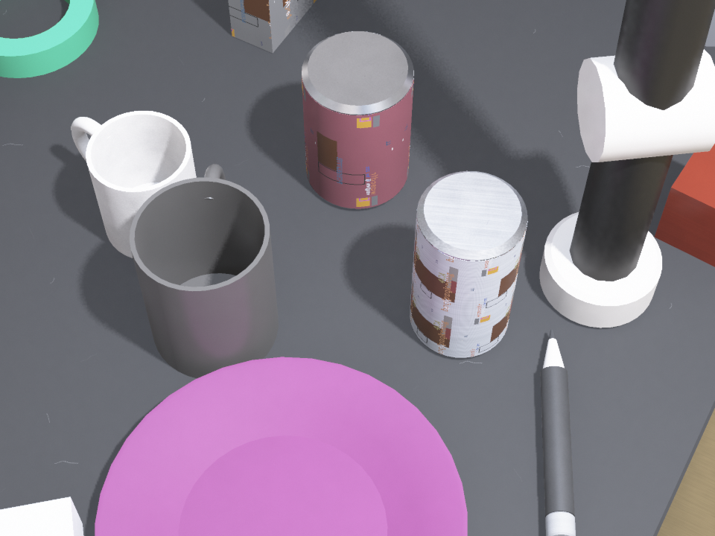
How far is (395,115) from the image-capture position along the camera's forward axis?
832 millimetres

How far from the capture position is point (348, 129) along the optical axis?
32.64 inches

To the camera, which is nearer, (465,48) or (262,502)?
(262,502)

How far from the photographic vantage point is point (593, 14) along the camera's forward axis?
1.015 meters

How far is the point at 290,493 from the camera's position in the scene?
2.558 feet

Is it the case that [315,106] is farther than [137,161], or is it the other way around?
[137,161]

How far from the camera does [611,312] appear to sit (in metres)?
0.831

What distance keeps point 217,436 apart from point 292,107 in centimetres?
28.2

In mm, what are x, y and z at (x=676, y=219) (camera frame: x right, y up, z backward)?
(217, 33, -866)

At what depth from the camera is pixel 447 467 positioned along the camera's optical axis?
0.771 m

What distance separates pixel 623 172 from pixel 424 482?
220mm

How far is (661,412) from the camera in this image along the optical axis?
2.677 ft

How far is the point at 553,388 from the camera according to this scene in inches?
31.73

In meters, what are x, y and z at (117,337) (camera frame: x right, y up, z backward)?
(-0.160, -0.046, -0.846)

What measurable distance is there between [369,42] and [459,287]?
19.0 cm

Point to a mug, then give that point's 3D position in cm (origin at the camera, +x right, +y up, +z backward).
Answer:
(132, 164), at (-15.8, 7.2, -89.2)

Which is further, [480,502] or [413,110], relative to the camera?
[413,110]

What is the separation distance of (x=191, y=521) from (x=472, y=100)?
39.0cm
